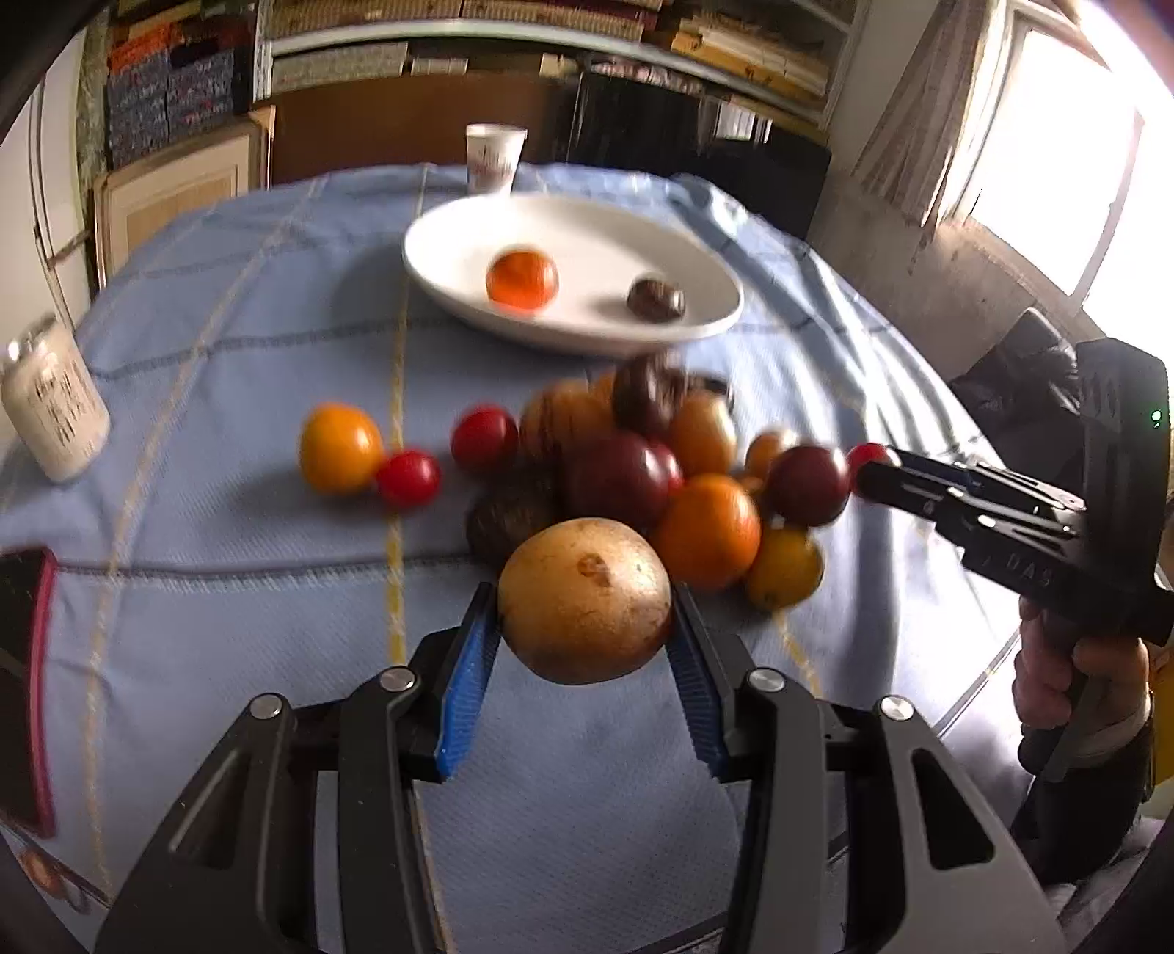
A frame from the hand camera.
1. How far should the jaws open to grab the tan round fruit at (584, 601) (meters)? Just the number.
0.04
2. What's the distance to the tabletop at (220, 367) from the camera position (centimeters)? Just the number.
21
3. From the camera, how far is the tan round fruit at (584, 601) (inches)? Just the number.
4
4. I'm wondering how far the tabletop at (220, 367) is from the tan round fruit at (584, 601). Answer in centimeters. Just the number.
28
